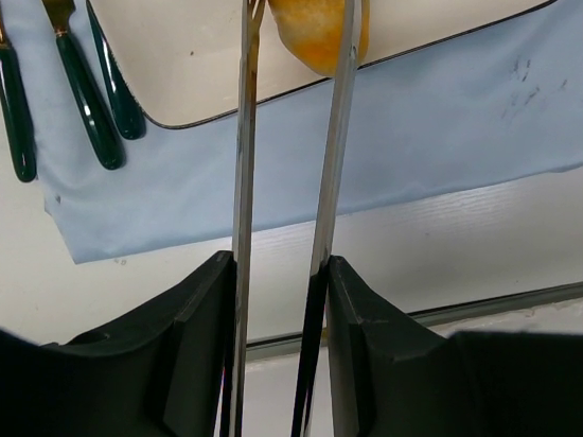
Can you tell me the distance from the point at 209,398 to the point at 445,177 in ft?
0.694

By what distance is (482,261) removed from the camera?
0.968 feet

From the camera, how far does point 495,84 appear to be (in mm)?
250

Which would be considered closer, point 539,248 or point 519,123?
point 519,123

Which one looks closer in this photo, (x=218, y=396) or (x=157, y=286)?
(x=218, y=396)

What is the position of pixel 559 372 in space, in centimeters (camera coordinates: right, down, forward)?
(2.0, 1.2, 3.1)

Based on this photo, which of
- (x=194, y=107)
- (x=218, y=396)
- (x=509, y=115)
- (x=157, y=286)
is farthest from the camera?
(x=157, y=286)

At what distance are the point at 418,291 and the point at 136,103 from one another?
0.229 m

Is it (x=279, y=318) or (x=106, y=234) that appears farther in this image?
(x=279, y=318)

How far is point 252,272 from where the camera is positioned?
297mm

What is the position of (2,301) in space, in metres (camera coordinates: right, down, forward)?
(-0.214, 0.062, 0.306)

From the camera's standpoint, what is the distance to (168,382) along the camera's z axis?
0.251 feet

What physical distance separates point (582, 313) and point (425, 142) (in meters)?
0.183

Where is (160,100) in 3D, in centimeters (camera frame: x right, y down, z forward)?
(-7.3, -6.6, 23.3)

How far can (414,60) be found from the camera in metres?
0.243

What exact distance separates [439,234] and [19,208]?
0.288 metres

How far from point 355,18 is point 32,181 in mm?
229

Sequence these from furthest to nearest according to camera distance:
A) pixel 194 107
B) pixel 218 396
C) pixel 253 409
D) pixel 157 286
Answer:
pixel 253 409 > pixel 157 286 > pixel 194 107 > pixel 218 396

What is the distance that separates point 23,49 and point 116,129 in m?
0.067

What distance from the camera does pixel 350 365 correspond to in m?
0.073

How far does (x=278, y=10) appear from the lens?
0.196m

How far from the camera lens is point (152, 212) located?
278 mm

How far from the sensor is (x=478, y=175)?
0.874 ft
